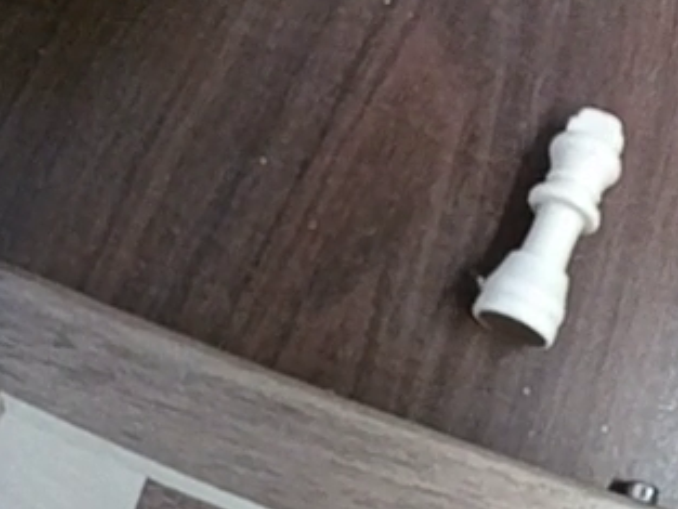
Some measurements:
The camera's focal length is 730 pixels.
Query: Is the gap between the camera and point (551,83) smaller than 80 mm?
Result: No
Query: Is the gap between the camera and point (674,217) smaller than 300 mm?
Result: Yes
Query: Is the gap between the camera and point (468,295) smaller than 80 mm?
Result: No
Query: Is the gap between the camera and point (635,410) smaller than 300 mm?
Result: Yes
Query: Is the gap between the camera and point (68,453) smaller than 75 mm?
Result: No
